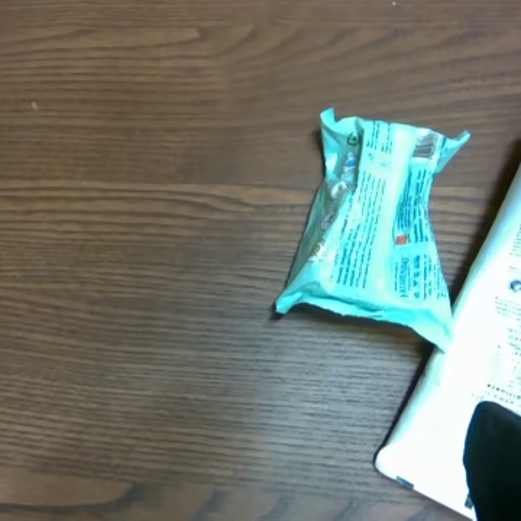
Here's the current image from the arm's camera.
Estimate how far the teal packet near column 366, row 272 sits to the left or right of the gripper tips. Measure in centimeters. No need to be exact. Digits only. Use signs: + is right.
7

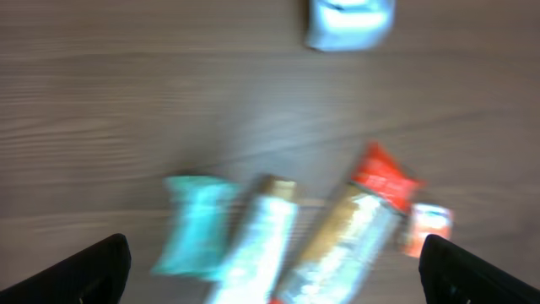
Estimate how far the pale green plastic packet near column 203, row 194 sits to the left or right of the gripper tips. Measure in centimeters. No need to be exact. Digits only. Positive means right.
-8

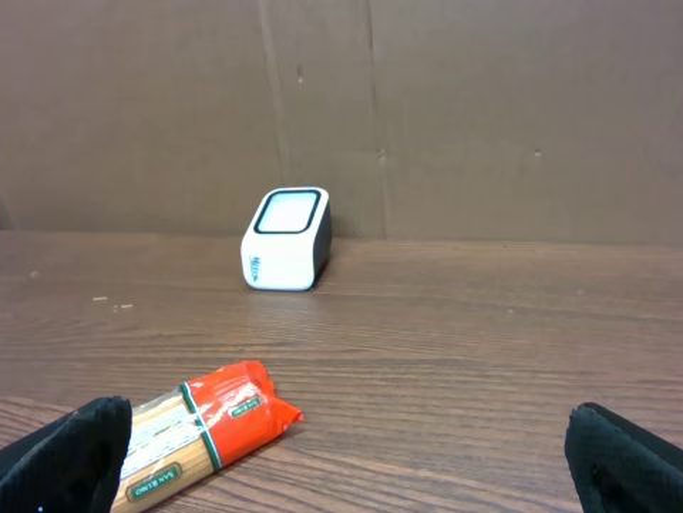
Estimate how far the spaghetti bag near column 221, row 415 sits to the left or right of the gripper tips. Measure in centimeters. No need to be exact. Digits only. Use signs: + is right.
-9

